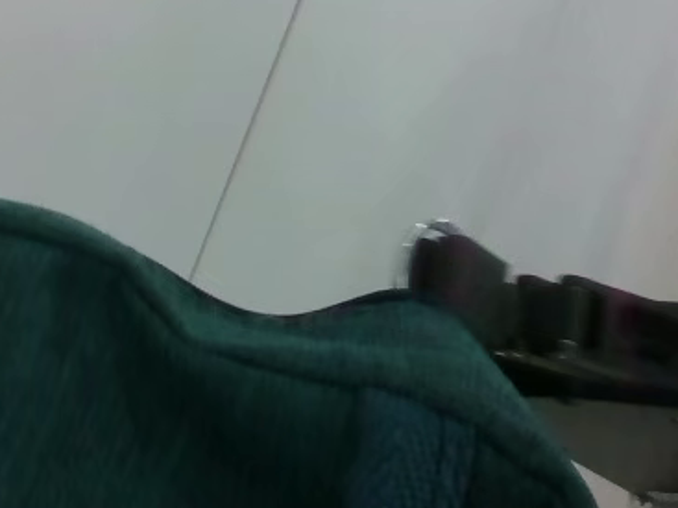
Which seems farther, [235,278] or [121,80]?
[235,278]

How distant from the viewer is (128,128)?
23.37 inches

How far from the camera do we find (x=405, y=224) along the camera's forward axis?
2.827 ft

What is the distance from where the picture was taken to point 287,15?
678 mm

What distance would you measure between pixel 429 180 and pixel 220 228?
0.242 metres

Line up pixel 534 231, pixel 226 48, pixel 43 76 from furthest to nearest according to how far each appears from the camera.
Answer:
pixel 534 231 → pixel 226 48 → pixel 43 76

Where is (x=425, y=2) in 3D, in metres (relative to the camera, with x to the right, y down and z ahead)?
(0.061, -0.177, 0.801)

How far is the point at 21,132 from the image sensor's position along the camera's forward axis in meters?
0.536

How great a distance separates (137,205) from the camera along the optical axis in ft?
2.023

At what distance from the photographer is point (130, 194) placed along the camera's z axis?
0.609 meters

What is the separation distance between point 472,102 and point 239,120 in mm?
282

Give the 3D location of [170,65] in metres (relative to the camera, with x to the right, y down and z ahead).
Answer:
(-0.091, -0.103, 0.608)

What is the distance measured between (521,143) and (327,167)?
28.4cm

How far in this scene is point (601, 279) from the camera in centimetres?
123.9

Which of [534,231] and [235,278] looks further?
[534,231]

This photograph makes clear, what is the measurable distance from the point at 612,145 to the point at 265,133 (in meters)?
0.561

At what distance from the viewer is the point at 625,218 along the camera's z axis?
4.092 ft

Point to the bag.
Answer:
(89, 444)
